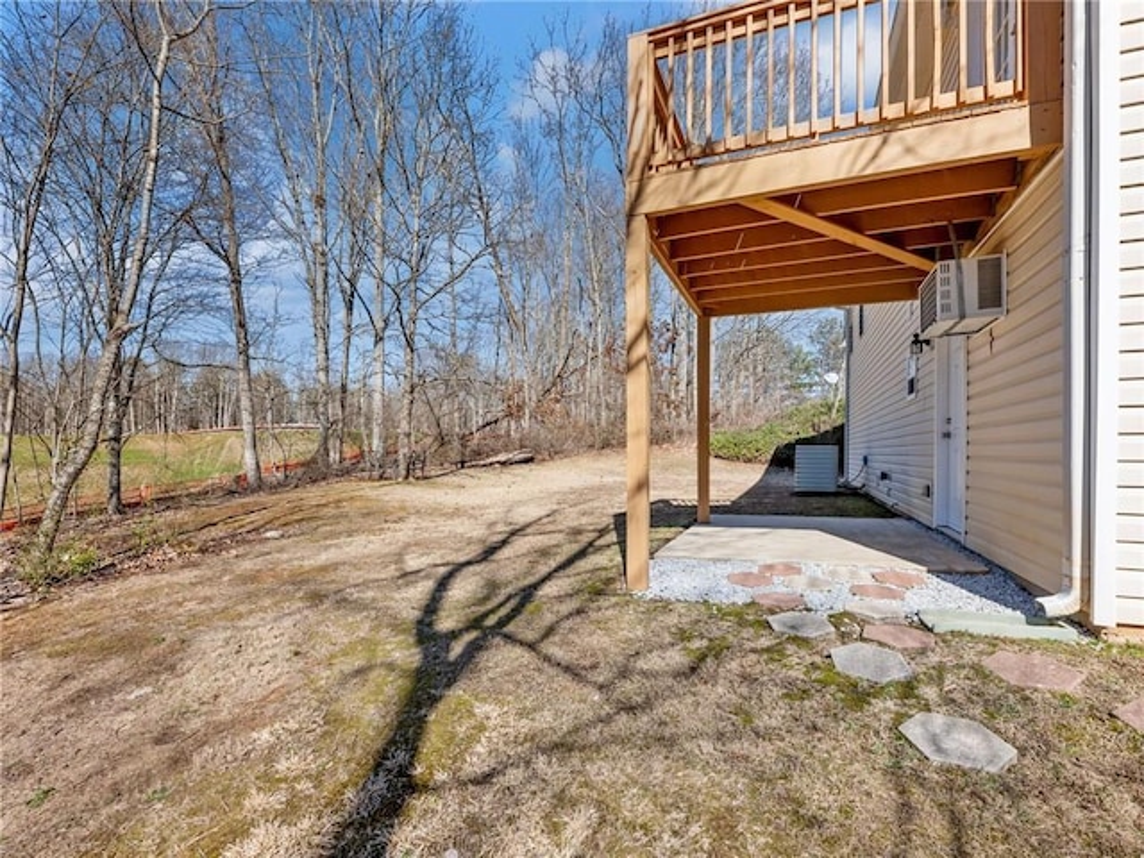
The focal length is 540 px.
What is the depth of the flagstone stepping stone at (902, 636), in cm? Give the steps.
Opposite edges: (863, 627), (933, 644)
Real size ≈ 32.5 cm
Size in the image = √((933 - 863)² + (644 - 627)²) = 72 px
Depth = focal length · real size / size in the image = 540 · 32.5 / 72 = 243.8 cm
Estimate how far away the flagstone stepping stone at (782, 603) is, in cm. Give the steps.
Opposite edges: (753, 600), (805, 603)
Real size ≈ 27.8 cm
Size in the image = √((805 - 753)² + (603 - 600)²) = 52 px
Depth = focal length · real size / size in the image = 540 · 27.8 / 52 = 288.7 cm
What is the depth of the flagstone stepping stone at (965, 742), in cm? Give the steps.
Opposite edges: (899, 731), (1017, 753)
Real size ≈ 37.4 cm
Size in the image = √((1017 - 899)² + (753 - 731)²) = 120 px
Depth = focal length · real size / size in the image = 540 · 37.4 / 120 = 168.3 cm
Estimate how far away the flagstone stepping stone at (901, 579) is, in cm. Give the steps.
Opposite edges: (872, 575), (925, 581)
Real size ≈ 32.5 cm
Size in the image = √((925 - 872)² + (581 - 575)²) = 53 px
Depth = focal length · real size / size in the image = 540 · 32.5 / 53 = 331.1 cm
